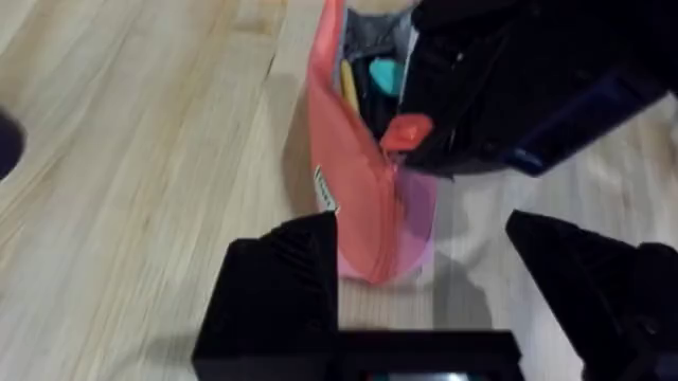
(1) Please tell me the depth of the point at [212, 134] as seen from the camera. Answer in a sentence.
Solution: I'd estimate 12.9in.
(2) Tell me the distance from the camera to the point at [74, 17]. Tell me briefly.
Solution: Estimated at 14.2in.
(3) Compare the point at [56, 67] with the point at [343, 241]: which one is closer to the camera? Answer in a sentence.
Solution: The closer one is the point at [343, 241].
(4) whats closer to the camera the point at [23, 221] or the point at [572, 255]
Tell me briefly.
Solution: The point at [572, 255], by the look of it.
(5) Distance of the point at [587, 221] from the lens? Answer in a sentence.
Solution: The point at [587, 221] sits about 13.1in away.
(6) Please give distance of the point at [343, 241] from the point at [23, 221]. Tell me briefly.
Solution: Best guess: 9.3in.
